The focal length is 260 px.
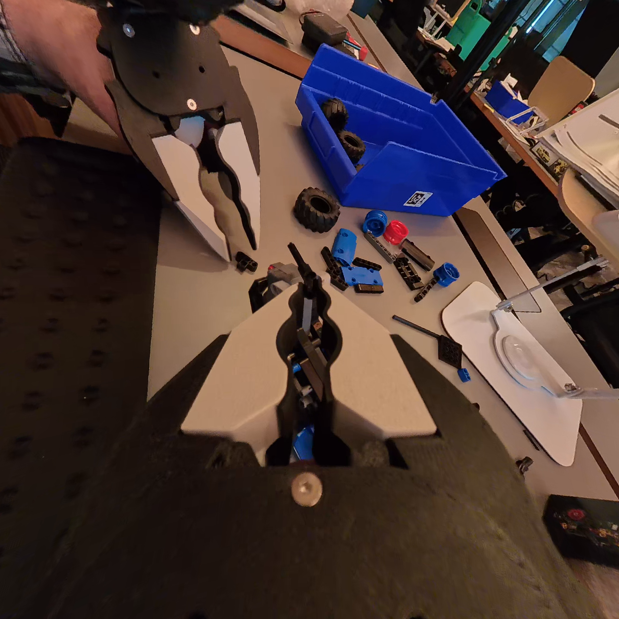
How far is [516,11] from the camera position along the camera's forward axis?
686 millimetres

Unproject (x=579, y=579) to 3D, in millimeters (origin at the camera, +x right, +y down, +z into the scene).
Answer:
(218, 218, 210)

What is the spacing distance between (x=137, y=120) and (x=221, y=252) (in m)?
0.102

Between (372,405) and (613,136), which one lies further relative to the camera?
(613,136)

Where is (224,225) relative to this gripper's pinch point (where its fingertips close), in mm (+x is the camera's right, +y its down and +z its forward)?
(-89, -72, 117)

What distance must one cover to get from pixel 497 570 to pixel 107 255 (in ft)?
0.792

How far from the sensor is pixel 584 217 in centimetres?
24.9

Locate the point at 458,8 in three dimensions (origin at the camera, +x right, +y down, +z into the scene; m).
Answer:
(1.191, -2.407, 2.080)

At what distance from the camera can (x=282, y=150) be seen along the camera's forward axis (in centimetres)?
38.1

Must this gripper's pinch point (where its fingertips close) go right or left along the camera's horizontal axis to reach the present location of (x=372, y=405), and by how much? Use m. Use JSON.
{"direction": "right", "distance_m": 0.016}

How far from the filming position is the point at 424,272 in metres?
0.381

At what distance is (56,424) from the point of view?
0.135 meters

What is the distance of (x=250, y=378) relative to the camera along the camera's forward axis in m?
0.077

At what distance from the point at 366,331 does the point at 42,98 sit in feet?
1.445

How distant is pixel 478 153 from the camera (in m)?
0.455

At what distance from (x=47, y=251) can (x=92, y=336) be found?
0.226 feet

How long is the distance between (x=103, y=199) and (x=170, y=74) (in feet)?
0.346

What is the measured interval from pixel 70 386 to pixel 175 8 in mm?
193

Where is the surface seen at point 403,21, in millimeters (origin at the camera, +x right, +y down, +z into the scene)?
(690, -2114, 1908)

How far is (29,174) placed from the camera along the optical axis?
0.630ft

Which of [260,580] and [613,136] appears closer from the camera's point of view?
[260,580]

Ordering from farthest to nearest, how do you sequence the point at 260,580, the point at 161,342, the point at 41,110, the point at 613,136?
1. the point at 41,110
2. the point at 613,136
3. the point at 161,342
4. the point at 260,580

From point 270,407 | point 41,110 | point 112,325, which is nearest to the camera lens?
point 270,407

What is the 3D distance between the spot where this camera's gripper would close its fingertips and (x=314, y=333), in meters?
0.044

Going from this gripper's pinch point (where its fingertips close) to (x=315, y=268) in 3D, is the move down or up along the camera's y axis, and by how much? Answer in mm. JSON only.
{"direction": "up", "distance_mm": 32}

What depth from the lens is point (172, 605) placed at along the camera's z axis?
0.037 metres
